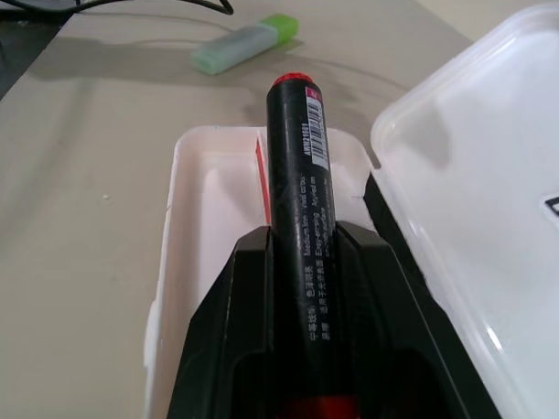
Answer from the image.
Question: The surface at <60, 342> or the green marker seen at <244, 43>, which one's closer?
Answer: surface at <60, 342>

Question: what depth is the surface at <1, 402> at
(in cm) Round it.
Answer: 10

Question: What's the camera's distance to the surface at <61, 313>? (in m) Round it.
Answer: 0.12

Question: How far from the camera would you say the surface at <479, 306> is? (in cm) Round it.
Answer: 11

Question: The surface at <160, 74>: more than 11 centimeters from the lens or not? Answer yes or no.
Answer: yes

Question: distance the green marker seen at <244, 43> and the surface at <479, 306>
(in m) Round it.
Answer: 0.23

